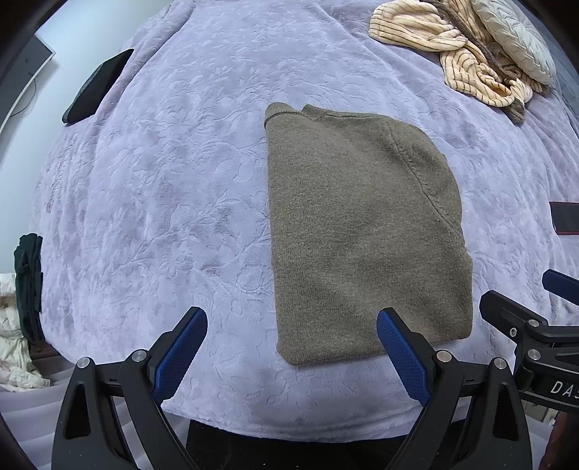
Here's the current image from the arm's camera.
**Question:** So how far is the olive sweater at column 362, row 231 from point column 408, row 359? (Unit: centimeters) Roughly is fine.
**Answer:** I'd say 14 centimeters.

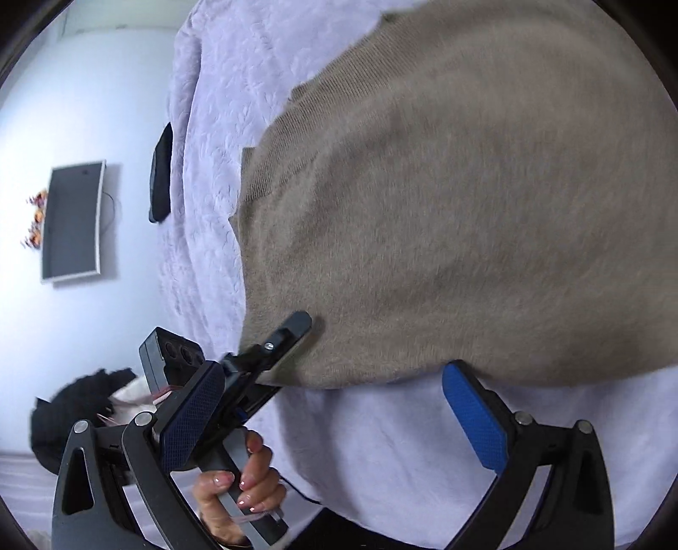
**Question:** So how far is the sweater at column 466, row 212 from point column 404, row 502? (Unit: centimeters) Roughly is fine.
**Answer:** I'd say 25 centimeters.

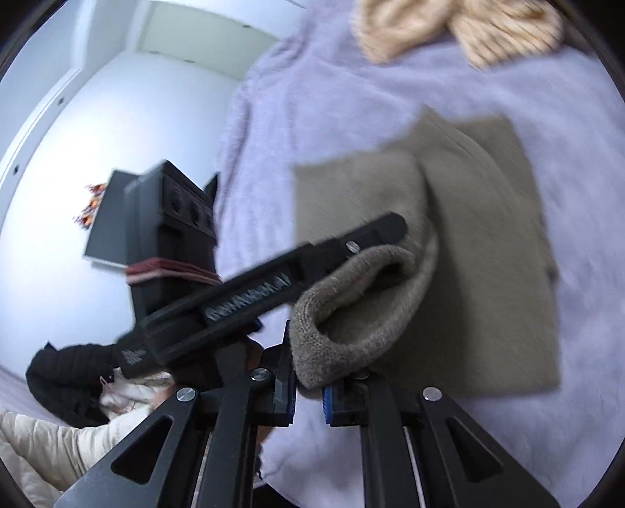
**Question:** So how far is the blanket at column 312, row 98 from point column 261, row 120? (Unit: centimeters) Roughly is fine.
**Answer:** I'd say 33 centimeters.

